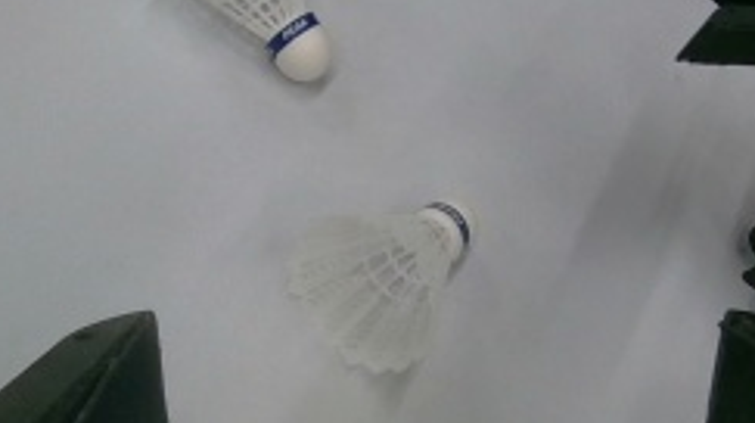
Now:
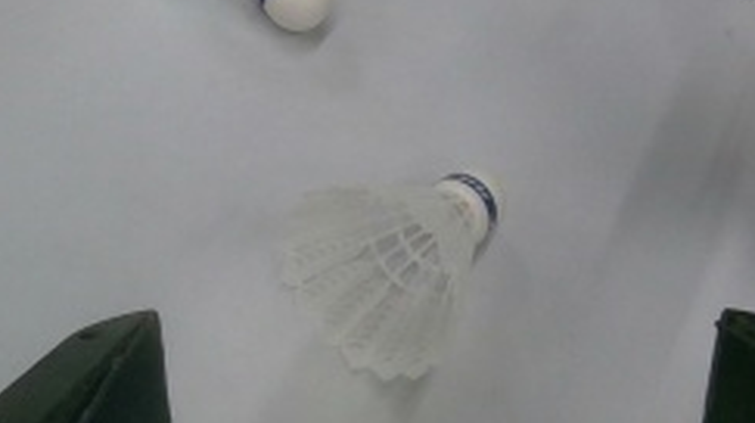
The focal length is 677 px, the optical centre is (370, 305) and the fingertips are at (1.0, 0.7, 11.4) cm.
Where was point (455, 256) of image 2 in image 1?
[434, 272]
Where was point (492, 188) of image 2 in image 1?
[466, 214]
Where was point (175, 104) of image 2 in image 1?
[199, 143]
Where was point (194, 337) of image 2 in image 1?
[211, 339]
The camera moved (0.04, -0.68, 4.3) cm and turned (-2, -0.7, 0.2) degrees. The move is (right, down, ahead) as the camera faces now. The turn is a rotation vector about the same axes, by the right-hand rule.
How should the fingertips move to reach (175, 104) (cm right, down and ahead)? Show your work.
Same point in image 1: (199, 143)
Lens distortion: small
Corrected for the turn = (199, 143) rotated by (2, 0.7, -0.2) degrees = (206, 119)
Parallax in x = 206 − 175 = 31 px
Pixels from centre = 206 − 370 = -164 px
Depth = (focal length × move right − pixels from centre × move ahead) ÷ parallax = (677 × 0.04 − (-164) × 4.3) ÷ 31 = (27.08 − (-705.2)) ÷ 31 = 732.28 ÷ 31 = 23.6 cm
Right of the camera = (x − centre x) × depth ÷ focal length = (175 − 370) × 23.6 ÷ 677 = -6.8 cm
Down from the camera = (y − centre y) × depth ÷ focal length = (104 − 305) × 23.6 ÷ 677 = -7.0 cm
Offset = (right, down, depth) − fingertips = (-6.8, -7.0, 23.6) − (1.0, 0.7, 11.4) = (-7.8, -7.7, 12.2) cm
Between the fingers? no
